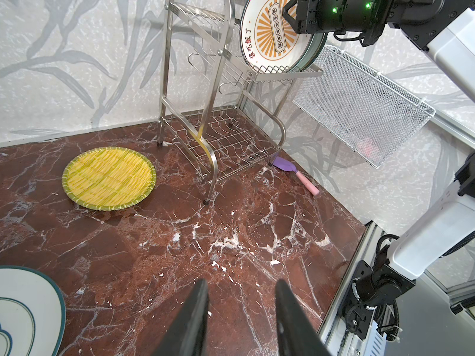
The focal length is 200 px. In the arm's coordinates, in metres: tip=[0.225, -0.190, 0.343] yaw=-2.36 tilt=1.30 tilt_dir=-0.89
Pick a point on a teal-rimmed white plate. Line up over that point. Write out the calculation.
Teal-rimmed white plate: at (13, 308)
Spot straight below the gripper: below the picture
Error right in the picture ~ -0.231 m
Error up in the picture ~ 0.059 m
Picture right, in the arm's axes = (cos(yaw), sin(yaw)) = (cos(-2.36), sin(-2.36)) = (-0.710, -0.704)
Picture up, in the arm's axes = (-sin(yaw), cos(yaw)) = (0.704, -0.710)
Move = error right * picture right + error up * picture up = -0.231 * (-0.710, -0.704) + 0.059 * (0.704, -0.710) = (0.206, 0.121) m
Goal = tip + move = (0.225, -0.190) + (0.206, 0.121) = (0.431, -0.069) m
Distance to move = sqrt(0.206**2 + 0.121**2) = 0.239 m
Lined up before the move (within 0.02 m)? 0.239 >= 0.02, so no
